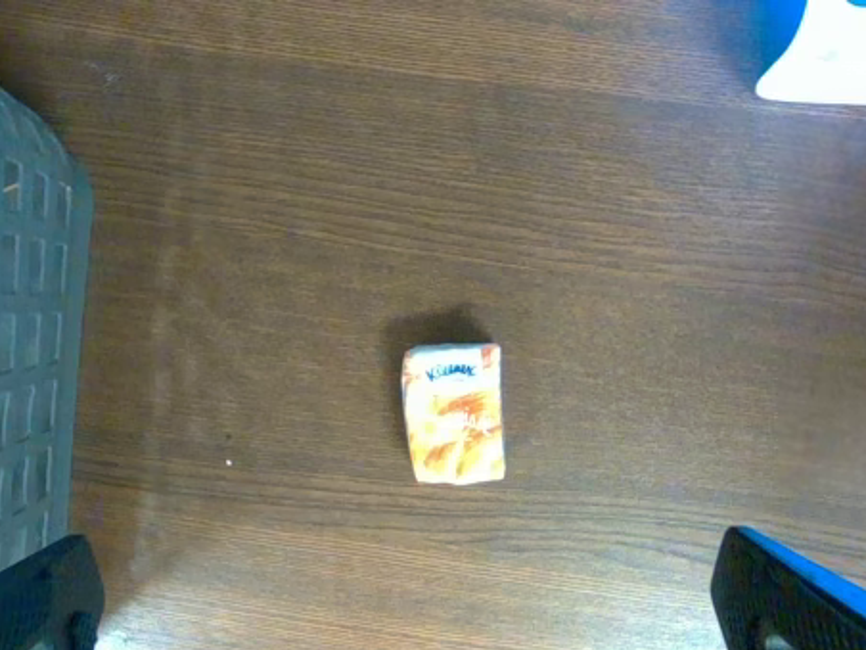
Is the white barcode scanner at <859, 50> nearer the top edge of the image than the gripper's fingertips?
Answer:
Yes
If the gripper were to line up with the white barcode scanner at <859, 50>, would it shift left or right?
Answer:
Right
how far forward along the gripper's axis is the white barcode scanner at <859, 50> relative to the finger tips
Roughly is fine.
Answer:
Approximately 10in
